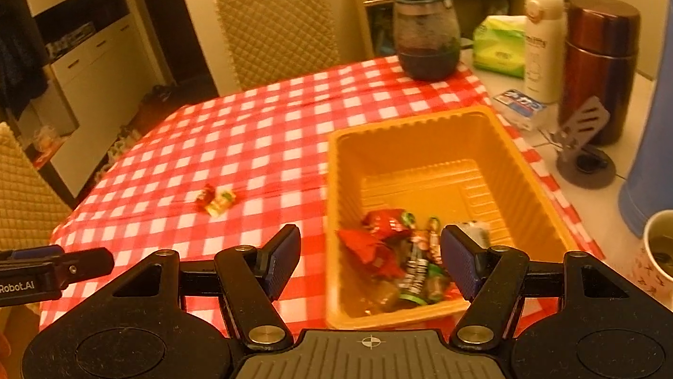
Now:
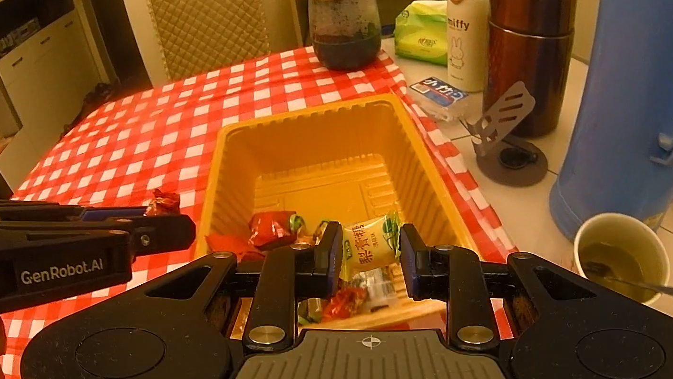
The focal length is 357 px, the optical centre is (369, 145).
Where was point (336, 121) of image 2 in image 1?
[434, 129]
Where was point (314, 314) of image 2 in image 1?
[434, 296]
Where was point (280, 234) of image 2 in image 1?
[398, 229]
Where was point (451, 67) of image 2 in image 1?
[528, 80]
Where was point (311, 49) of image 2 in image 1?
[394, 59]
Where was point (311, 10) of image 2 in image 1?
[397, 24]
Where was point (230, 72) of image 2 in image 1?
[314, 80]
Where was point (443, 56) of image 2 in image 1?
[520, 69]
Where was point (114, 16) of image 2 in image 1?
[171, 21]
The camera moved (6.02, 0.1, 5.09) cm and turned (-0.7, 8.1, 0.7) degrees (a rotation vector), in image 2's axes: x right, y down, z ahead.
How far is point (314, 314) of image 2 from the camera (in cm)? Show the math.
In image 1: (434, 296)
Lens distortion: too large to triangulate
Depth by eye ≈ 24.6 cm
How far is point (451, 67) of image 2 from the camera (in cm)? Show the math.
In image 1: (528, 80)
Lens distortion: too large to triangulate
Depth by eye ≈ 53.3 cm
